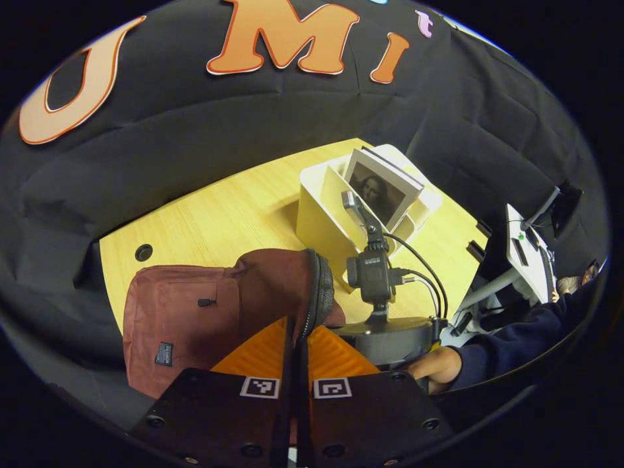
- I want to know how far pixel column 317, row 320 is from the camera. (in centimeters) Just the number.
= 12.5
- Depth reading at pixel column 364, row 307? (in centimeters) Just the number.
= 44.3
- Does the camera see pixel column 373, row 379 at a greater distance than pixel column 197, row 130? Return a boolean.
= false
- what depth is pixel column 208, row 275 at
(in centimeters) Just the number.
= 35.1
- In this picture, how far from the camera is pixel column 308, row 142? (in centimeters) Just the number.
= 73.2
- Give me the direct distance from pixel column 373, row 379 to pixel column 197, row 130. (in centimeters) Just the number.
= 54.3
